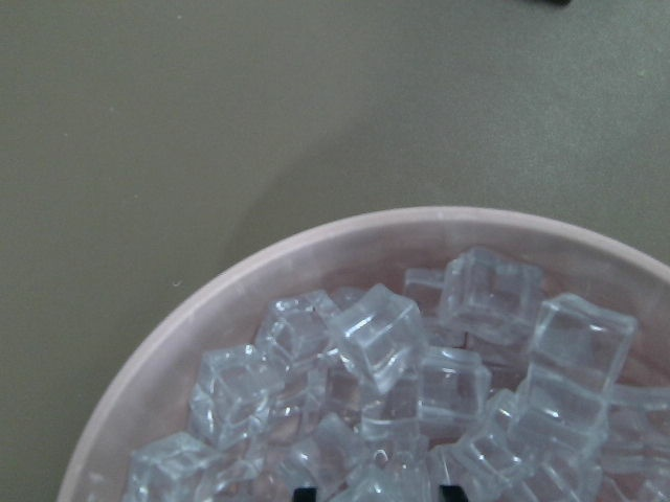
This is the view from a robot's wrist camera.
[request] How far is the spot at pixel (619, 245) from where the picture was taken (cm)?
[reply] I'd say 21.0 cm.
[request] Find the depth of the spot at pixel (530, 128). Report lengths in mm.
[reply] I'd say 217 mm.
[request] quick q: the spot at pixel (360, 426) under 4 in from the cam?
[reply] Nope
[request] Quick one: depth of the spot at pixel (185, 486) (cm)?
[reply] 14.9 cm.
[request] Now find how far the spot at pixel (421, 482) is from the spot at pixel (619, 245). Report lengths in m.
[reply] The distance is about 0.134 m.
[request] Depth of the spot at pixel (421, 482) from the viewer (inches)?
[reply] Around 6.1 in.
